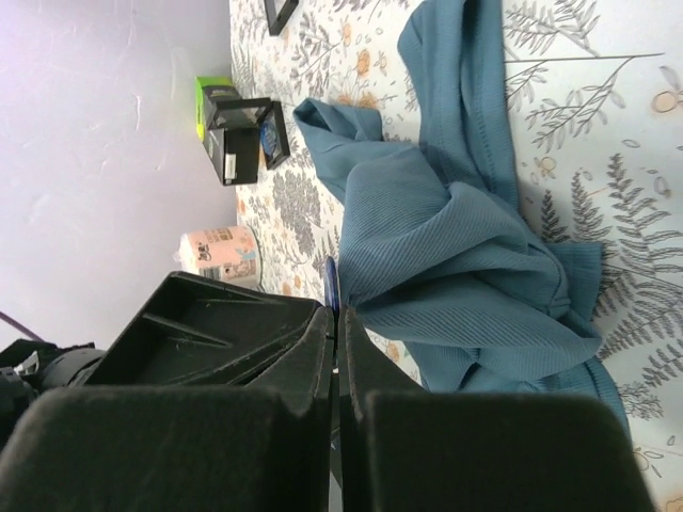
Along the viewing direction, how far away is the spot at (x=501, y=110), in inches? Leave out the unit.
9.0

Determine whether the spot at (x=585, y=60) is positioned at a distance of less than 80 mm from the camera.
nope

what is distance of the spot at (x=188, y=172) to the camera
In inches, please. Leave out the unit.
29.9

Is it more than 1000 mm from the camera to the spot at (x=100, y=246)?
nope

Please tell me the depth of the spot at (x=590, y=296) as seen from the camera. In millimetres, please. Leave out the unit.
204

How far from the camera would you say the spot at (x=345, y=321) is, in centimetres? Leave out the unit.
12.4

